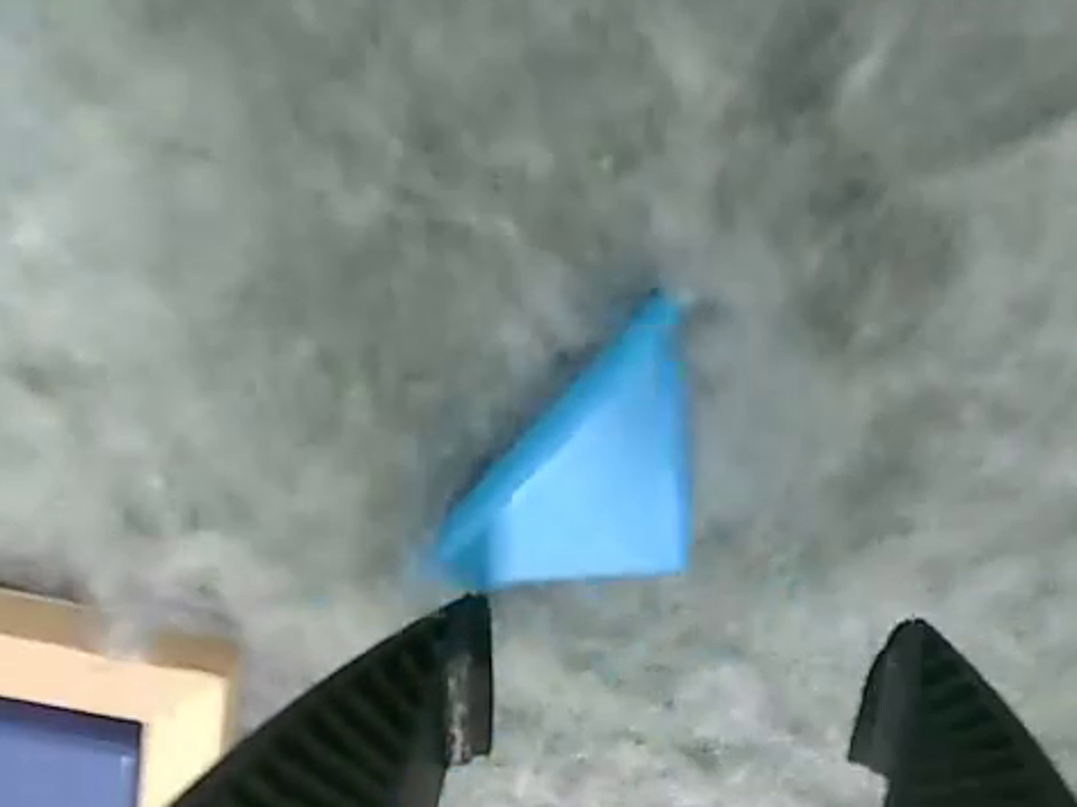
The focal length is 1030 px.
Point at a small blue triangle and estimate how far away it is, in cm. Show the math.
Pixel: (586, 499)
Endpoints: (539, 419), (686, 556)
Apparent span = sqrt((686 - 539)^2 + (556 - 419)^2) = 201 px
Physical span: about 2.4 cm
Distance from the camera = focal length * physical span / apparent span = 1030 * 2.4 / 201 = 12.3 cm
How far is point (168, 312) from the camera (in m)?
0.123
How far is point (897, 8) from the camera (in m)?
0.106
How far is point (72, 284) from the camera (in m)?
0.121
